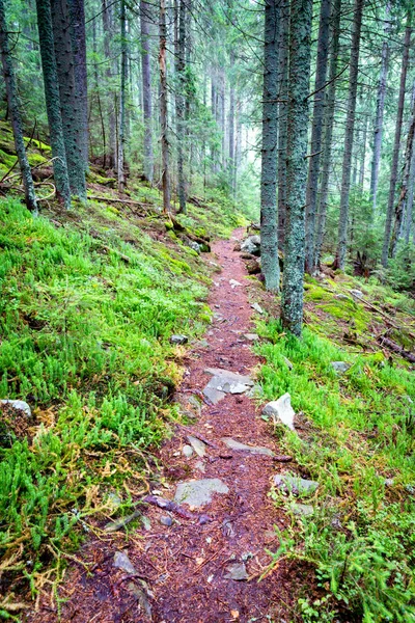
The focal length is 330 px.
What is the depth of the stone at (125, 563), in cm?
213.2
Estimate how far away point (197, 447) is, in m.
3.417
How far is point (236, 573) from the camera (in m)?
2.206
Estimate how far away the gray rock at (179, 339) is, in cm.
527.7
